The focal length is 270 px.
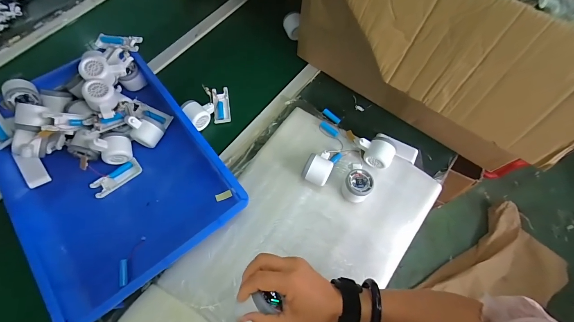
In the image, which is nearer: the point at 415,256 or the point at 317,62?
the point at 317,62

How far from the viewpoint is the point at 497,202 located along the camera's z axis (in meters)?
1.251

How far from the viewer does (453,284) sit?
116.9cm

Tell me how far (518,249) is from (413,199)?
94.1 cm

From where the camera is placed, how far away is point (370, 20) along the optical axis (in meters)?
0.492

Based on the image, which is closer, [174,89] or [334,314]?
[334,314]

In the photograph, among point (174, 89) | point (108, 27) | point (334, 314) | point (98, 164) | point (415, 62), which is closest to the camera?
point (334, 314)

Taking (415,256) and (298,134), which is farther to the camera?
(415,256)

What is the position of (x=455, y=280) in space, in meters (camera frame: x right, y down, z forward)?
(0.718, 0.512, 1.170)

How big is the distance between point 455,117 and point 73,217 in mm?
769

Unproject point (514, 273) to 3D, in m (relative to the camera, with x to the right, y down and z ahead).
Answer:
(0.951, 0.474, 1.150)

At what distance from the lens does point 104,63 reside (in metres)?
0.599

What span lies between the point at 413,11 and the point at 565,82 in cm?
23.7

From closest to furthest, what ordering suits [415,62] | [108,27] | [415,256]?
[415,62] → [108,27] → [415,256]

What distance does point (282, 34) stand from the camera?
2.537ft

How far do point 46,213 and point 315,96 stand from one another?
25.66 inches

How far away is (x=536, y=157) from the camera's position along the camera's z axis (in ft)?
1.469

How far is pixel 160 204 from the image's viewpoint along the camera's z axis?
58.8 centimetres

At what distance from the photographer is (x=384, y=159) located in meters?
0.591

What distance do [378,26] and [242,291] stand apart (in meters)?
0.481

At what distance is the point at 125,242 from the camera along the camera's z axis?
0.548 m

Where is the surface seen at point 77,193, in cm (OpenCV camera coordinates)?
(-45.0, 7.0, 59.2)

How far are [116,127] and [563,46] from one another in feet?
2.614
